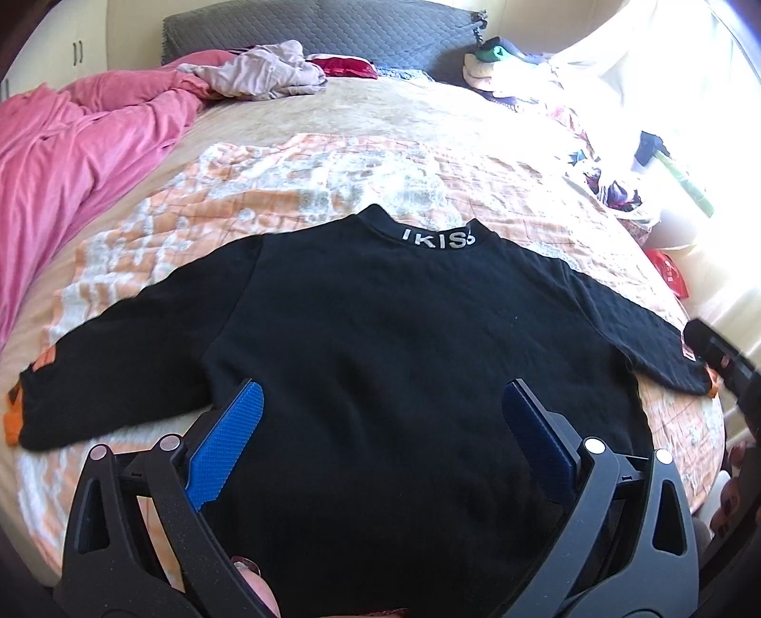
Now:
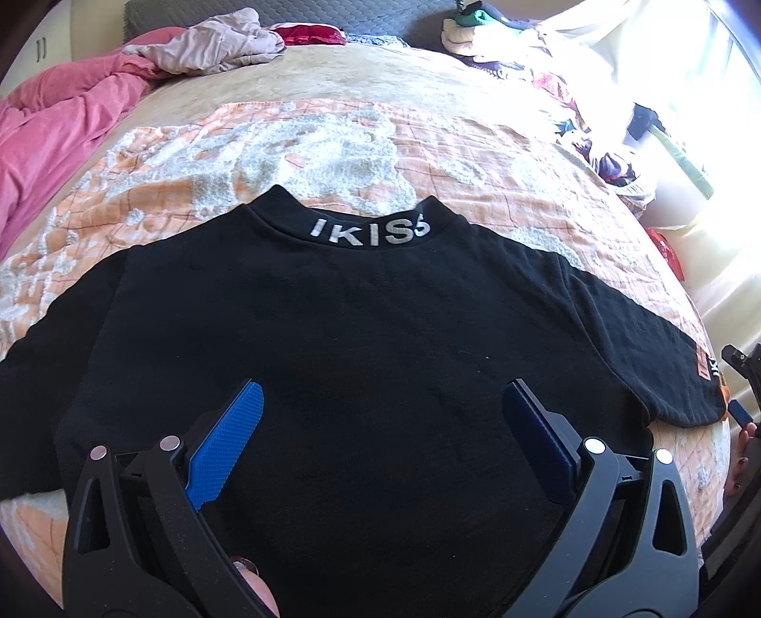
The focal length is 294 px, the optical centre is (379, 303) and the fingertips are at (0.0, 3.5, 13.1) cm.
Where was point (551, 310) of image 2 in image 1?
[555, 292]
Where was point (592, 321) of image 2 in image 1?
[586, 302]
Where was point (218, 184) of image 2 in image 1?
[320, 198]
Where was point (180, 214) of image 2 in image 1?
[291, 217]
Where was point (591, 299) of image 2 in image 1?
[585, 289]
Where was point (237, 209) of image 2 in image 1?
[349, 217]
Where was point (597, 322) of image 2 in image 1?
[589, 303]
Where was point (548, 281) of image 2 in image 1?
[554, 276]
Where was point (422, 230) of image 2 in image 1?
[470, 240]
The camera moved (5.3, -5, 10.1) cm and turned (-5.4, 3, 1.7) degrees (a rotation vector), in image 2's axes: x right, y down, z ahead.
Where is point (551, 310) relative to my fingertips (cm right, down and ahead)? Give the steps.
Same point in image 1: (555, 292)
Lens distortion: too large to triangulate
Depth: about 18.8 cm
Right of the camera: about 12.6 cm
Down from the camera: about 0.5 cm
From the fingertips = (right, down, depth) - fingertips = (12.6, 0.5, 18.8) - (0.0, 3.5, 13.1) = (12.6, -3.0, 5.7) cm
Would the fingertips close on that exact spot? no
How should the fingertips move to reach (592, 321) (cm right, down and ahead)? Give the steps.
Same point in image 1: (586, 302)
Lens distortion: too large to triangulate
Depth: about 18.6 cm
Right of the camera: about 16.8 cm
Down from the camera: about 1.4 cm
From the fingertips = (right, down, depth) - fingertips = (16.8, 1.4, 18.6) - (0.0, 3.5, 13.1) = (16.8, -2.1, 5.5) cm
Would the fingertips close on that exact spot? no
